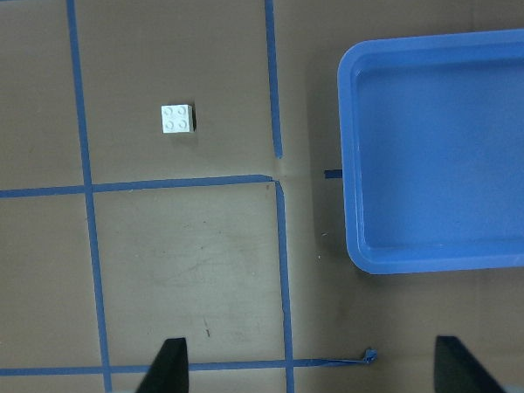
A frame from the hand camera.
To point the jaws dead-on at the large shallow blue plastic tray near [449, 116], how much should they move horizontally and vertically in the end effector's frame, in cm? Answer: In the gripper's frame, pointing the fingers straight at the large shallow blue plastic tray near [449, 116] calls for a shift of 18.3 cm to the right and 11.5 cm up.
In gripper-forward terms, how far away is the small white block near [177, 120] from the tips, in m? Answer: The small white block near [177, 120] is 0.330 m ahead.
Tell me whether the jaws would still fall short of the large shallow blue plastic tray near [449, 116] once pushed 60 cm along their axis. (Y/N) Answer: N
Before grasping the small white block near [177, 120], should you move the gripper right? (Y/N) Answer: N
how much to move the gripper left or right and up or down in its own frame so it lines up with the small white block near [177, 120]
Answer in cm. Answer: To center the small white block near [177, 120] on the tool axis, the gripper moves 13.8 cm to the left and 11.1 cm up.
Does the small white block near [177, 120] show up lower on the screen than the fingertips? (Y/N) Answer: N.
